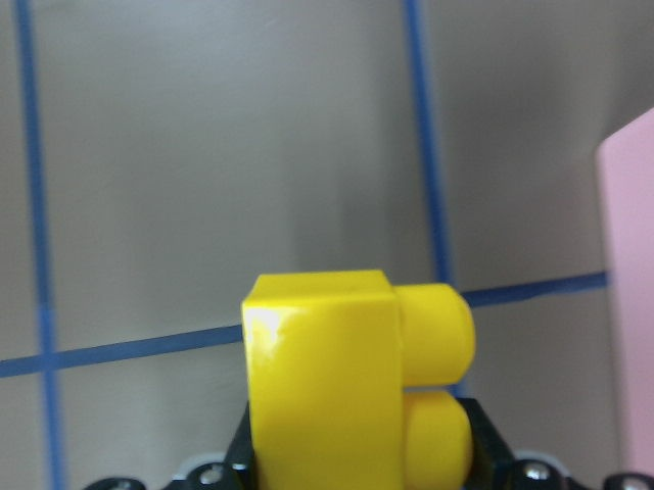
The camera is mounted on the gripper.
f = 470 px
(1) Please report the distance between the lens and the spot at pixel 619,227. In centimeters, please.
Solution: 28
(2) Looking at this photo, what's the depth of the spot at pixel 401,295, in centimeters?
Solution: 14
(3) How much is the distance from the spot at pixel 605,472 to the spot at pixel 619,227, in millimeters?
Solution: 149
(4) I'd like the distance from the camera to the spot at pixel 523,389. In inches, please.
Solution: 11
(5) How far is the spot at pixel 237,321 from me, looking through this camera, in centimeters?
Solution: 29
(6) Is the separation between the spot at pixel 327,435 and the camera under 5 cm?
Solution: nope
